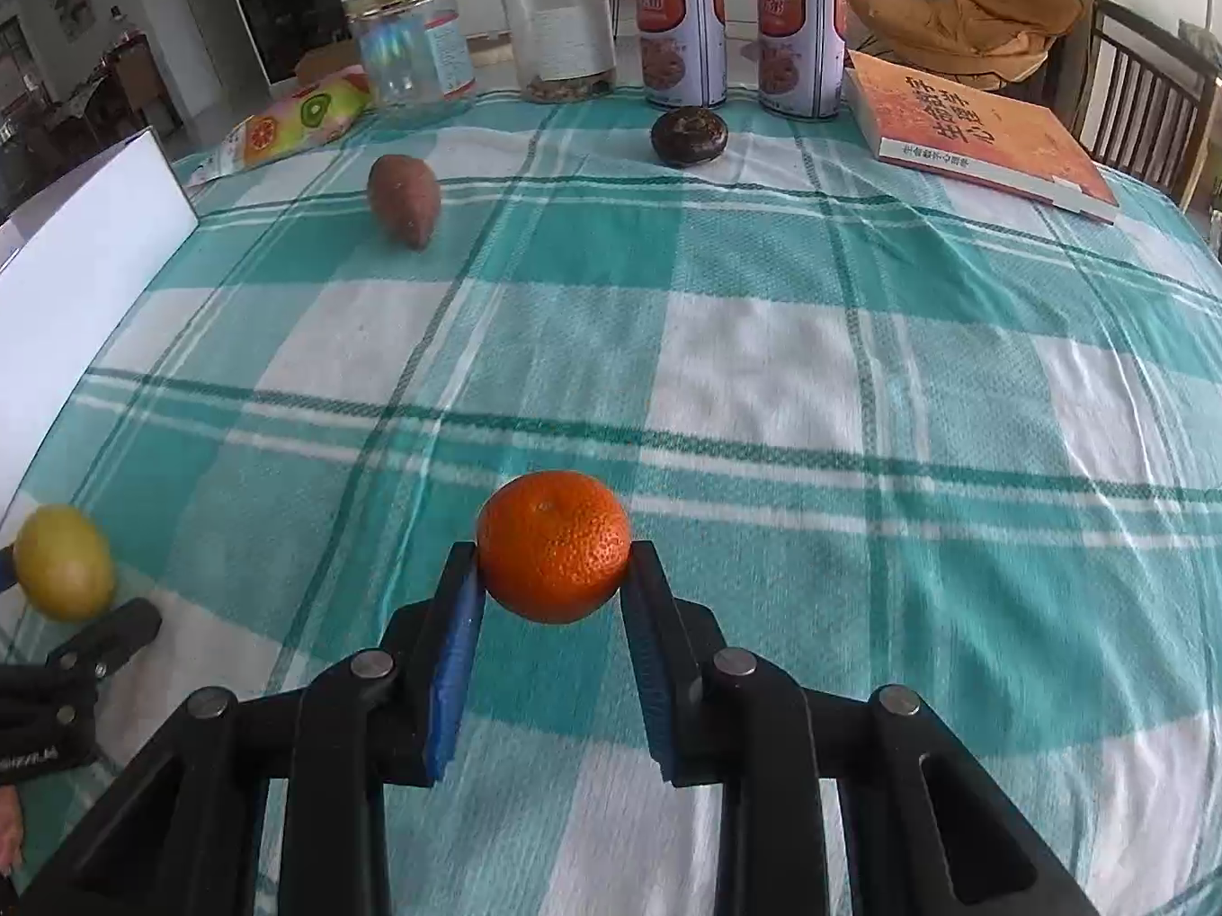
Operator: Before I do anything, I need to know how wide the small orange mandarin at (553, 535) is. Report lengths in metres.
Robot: 0.030 m
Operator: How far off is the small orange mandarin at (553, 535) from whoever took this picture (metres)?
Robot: 0.103 m
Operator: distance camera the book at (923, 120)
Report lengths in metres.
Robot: 0.264 m
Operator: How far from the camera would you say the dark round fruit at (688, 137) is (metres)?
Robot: 0.282 m
